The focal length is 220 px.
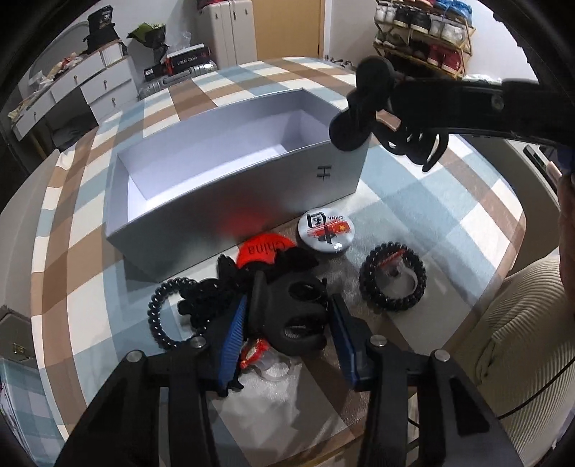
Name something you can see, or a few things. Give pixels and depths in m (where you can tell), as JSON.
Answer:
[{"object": "black coil hair tie", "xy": [155, 313]}, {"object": "round white China badge", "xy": [325, 230], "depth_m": 0.157}, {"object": "red badge", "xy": [262, 248], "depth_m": 0.151}, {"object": "open silver box", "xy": [223, 187], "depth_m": 0.111}, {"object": "cream ribbed chair", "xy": [521, 323]}, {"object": "black bead bracelet", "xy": [394, 277]}]

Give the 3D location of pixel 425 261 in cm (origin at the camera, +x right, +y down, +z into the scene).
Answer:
(10.8, 1.2, 15.0)

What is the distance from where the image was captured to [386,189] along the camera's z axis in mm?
188

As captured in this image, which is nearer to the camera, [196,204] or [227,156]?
[196,204]

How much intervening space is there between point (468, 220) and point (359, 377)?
0.21 m

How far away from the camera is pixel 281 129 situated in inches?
7.94

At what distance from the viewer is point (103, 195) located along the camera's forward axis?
0.647ft

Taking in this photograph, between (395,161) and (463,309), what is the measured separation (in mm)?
166

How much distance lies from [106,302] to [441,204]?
32.1cm

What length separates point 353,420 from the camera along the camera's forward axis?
0.321 ft

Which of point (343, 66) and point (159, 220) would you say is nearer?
point (159, 220)

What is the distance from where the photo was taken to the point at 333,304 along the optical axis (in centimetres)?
10.4

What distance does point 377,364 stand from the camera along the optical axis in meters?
0.07

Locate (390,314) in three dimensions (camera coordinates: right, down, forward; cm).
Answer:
(6.9, 4.6, 13.2)

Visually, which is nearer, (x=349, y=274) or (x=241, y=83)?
(x=349, y=274)

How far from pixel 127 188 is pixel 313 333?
0.17 metres

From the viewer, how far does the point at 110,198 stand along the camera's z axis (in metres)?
0.10

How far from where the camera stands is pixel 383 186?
0.19 meters
